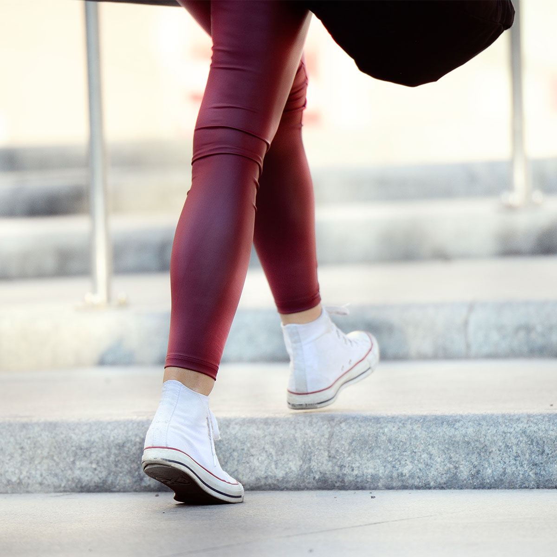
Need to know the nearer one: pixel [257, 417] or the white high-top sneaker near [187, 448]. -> The closer one is the white high-top sneaker near [187, 448].
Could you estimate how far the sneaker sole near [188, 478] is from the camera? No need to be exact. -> I'd say 1.8 m.
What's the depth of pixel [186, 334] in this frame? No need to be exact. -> Approximately 1.8 m.
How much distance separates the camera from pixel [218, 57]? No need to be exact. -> It's about 1.8 m away.
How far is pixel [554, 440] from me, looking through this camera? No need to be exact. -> About 2.0 m from the camera.
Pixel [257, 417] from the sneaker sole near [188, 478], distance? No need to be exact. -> It's about 0.3 m.
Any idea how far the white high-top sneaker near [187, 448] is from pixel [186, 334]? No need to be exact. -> I'd say 0.2 m.
